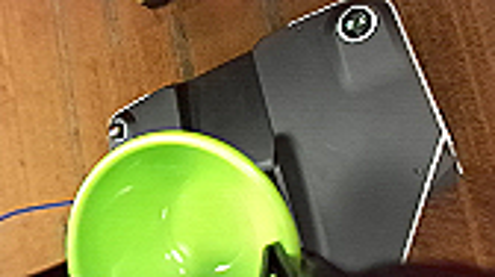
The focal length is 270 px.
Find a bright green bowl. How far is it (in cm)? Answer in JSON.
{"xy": [178, 213], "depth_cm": 16.5}
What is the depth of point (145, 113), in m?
0.624
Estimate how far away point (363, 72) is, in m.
0.420
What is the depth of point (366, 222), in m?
0.411
